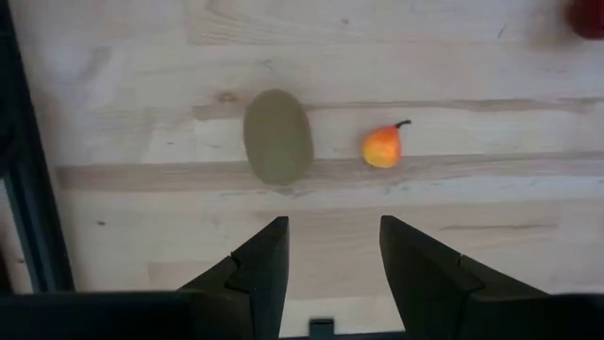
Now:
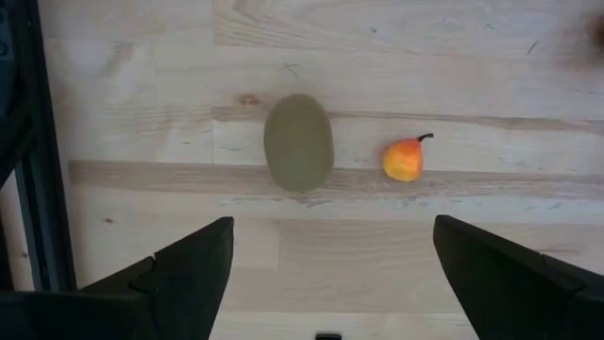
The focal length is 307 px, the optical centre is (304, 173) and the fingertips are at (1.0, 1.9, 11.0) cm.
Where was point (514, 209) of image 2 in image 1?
[493, 188]
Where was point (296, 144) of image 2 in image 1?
[273, 139]
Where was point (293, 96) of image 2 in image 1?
[269, 92]
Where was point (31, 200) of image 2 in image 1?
[22, 208]
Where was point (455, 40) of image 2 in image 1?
[426, 27]
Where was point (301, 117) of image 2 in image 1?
[277, 113]
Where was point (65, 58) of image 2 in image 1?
[44, 66]
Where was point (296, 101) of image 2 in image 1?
[272, 97]
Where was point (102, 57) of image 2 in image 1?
[80, 63]
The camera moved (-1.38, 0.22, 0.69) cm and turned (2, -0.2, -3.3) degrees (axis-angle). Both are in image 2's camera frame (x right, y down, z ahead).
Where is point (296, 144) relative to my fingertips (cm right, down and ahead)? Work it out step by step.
In image 1: (273, 139)
Lens distortion: small
With the camera's turn undone = (273, 139) rotated by (-2, 0.2, 3.3) degrees = (276, 148)
Disparity in x = 276 - 296 = -20 px
Pixels from centre = 276 - 304 = -28 px
Depth = (focal length · move right - pixels from centre · move ahead) / disparity = (307 · (-1.38) - (-28) · 0.69) / (-20) = (-423.66 - (-19.32)) / (-20) = -404.34 / (-20) = 20.2 cm
Right of the camera = (x - centre x) · depth / focal length = (296 - 304) · 20.2 / 307 = -0.5 cm
Down from the camera = (y - centre y) · depth / focal length = (144 - 173) · 20.2 / 307 = -1.9 cm
From the fingertips = (right, down, depth) - fingertips = (-0.5, -1.9, 20.2) - (1.0, 1.9, 11.0) = (-1.5, -3.8, 9.2) cm
Between the fingers? no
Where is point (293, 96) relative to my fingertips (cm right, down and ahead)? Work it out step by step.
In image 1: (269, 92)
Lens distortion: small
With the camera's turn undone = (269, 92) rotated by (-2, 0.2, 3.3) degrees = (275, 102)
Disparity in x = 275 - 293 = -18 px
Pixels from centre = 275 - 304 = -29 px
Depth = (focal length · move right - pixels from centre · move ahead) / disparity = (307 · (-1.38) - (-29) · 0.69) / (-18) = (-423.66 - (-20.01)) / (-18) = -403.65 / (-18) = 22.4 cm
Right of the camera = (x - centre x) · depth / focal length = (293 - 304) · 22.4 / 307 = -0.8 cm
Down from the camera = (y - centre y) · depth / focal length = (96 - 173) · 22.4 / 307 = -5.6 cm
From the fingertips = (right, down, depth) - fingertips = (-0.8, -5.6, 22.4) - (1.0, 1.9, 11.0) = (-1.8, -7.5, 11.4) cm
Between the fingers? no
